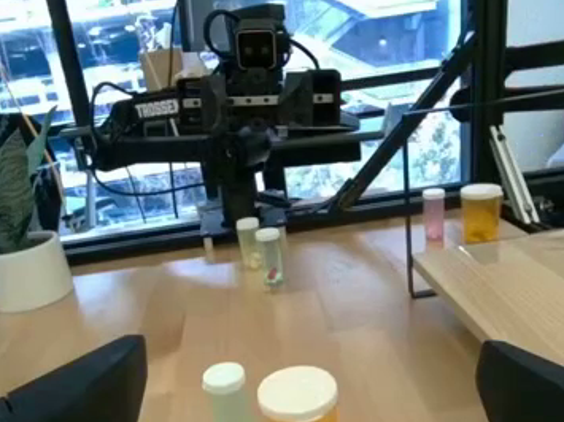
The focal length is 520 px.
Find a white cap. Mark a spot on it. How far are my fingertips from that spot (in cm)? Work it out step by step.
Where the fingertips would meet: at (315, 364), depth ≈ 11.0 cm
White cap: at (297, 391), depth ≈ 29.5 cm
Ahead = object depth − fingertip depth = 29.5 − 11.0 = 18.5 cm
Right of the fingertips ≈ 0.7 cm
Down from the fingertips ≈ 4.8 cm
Total distance = √(ahead² + right² + down²) = √(18.5² + 0.7² + 4.8²) = 19.1 cm
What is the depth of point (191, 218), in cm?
84.5
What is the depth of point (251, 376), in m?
0.427
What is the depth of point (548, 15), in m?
1.300
